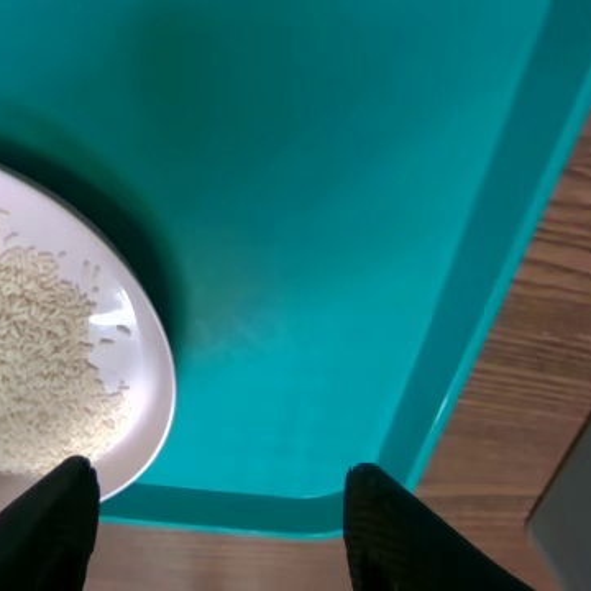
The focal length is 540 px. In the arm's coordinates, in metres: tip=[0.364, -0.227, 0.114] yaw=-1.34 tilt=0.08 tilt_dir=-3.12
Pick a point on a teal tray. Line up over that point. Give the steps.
Teal tray: pixel (307, 148)
Spot straight below the gripper: (227, 225)
Offset right in the picture ~ 0.027 m
Offset up in the picture ~ 0.029 m
Picture right, in the arm's axes = (cos(yaw), sin(yaw)) = (cos(-1.34), sin(-1.34)) = (0.229, -0.973)
Picture up, in the arm's axes = (-sin(yaw), cos(yaw)) = (0.973, 0.229)
Move = offset right * picture right + offset up * picture up = 0.027 * (0.229, -0.973) + 0.029 * (0.973, 0.229) = (0.034, -0.020) m
New position = tip + move = (0.364, -0.227) + (0.034, -0.020) = (0.398, -0.247) m
Length of the move = sqrt(0.034**2 + (-0.020)**2) = 0.039 m
Already lined up (within 0.02 m)? 0.039 >= 0.02, so no
